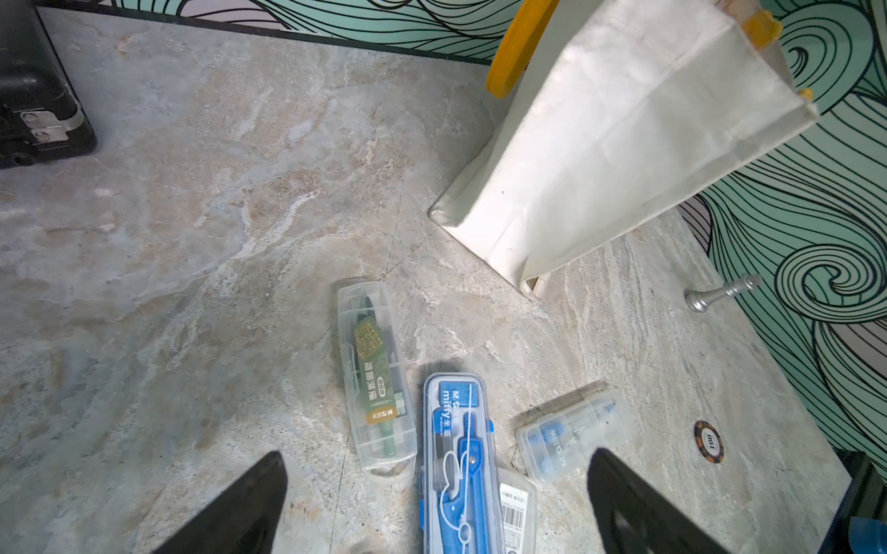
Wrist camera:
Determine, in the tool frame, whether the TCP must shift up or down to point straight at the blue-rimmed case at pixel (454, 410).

It's down.

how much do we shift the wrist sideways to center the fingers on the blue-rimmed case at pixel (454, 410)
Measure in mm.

About 13mm to the right.

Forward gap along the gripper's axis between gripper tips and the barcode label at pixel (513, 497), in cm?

That'd be 8cm.

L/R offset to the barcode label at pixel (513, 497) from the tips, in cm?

6cm to the right, more or less.

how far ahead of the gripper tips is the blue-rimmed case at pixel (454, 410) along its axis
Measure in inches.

4in forward.

